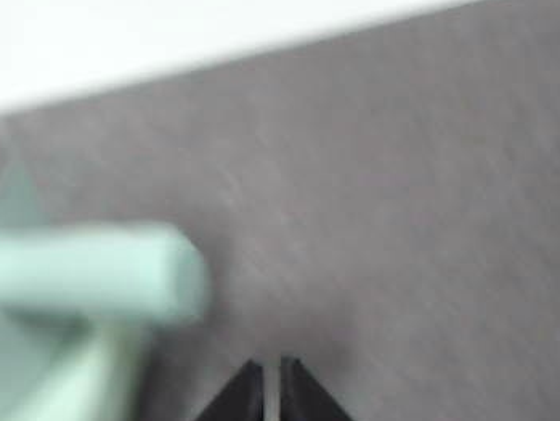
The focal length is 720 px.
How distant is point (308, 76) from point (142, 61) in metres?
0.202

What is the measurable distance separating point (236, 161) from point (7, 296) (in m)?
0.296

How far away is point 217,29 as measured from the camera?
0.733m

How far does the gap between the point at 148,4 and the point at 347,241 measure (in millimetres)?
411

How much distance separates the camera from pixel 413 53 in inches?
24.94

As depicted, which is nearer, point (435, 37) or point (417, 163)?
point (417, 163)

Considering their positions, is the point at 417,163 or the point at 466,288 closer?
the point at 466,288

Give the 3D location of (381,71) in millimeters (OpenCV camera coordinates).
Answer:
(86, -119, 618)

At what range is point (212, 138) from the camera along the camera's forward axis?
1.951 ft

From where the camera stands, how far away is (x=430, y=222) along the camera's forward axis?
422mm

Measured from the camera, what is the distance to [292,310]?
15.26 inches

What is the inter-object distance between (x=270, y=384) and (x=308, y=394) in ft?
0.810

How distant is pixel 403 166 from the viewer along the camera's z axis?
1.582ft

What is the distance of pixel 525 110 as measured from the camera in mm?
502

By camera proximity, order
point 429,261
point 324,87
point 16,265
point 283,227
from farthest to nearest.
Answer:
point 324,87
point 283,227
point 429,261
point 16,265

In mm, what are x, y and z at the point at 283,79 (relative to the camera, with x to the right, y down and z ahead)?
(3, -120, 661)

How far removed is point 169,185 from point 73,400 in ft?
0.892

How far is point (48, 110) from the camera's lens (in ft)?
2.495

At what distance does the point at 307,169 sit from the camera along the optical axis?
20.14 inches

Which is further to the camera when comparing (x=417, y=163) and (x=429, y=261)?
(x=417, y=163)

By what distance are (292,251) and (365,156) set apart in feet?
0.358

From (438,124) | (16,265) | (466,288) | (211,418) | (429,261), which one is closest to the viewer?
(211,418)

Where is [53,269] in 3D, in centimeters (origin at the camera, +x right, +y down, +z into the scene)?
(-8.1, 2.1, 25.9)
